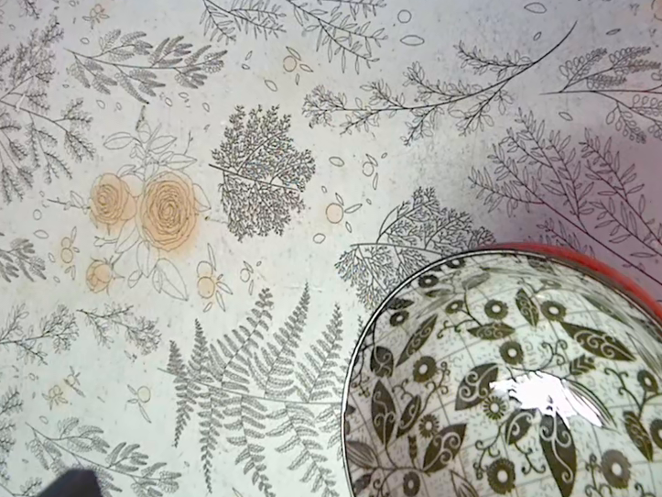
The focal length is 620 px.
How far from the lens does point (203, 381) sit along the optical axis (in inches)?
13.16

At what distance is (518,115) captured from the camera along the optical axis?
0.249 meters

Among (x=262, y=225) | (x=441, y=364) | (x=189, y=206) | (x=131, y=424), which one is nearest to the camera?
(x=441, y=364)

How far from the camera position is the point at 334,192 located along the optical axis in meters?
0.292

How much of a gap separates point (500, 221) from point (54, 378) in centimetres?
27.0

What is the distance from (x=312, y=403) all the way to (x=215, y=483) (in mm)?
69

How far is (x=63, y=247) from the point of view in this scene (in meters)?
0.376

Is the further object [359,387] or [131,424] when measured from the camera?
[131,424]

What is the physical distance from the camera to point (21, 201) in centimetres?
39.1

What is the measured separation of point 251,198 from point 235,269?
34mm

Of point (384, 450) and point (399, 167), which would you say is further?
point (399, 167)

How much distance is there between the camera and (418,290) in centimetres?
20.2

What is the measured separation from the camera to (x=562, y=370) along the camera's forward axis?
22.3cm

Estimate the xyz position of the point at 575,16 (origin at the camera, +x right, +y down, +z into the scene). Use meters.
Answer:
(0.101, -0.089, 0.234)

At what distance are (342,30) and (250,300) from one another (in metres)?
0.131

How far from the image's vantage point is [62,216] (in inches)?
14.77

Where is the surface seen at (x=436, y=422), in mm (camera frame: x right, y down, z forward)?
(41, 59, 239)

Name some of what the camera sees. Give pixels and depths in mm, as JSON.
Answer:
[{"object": "black-white bowl", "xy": [529, 457], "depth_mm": 232}]
